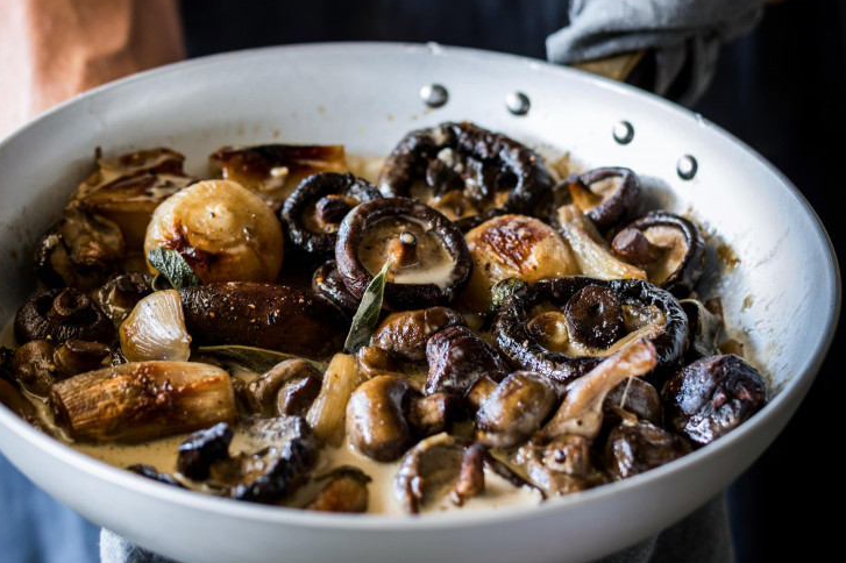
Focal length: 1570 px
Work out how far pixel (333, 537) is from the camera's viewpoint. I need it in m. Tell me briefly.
Its depth is about 0.370 metres.
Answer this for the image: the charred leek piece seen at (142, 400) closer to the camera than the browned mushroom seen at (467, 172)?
yes
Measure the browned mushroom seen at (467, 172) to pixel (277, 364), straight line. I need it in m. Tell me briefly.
I get 0.119 metres.
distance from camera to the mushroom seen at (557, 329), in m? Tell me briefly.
0.479 metres or so.
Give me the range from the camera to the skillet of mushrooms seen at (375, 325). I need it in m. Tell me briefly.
It's about 0.478 metres away.
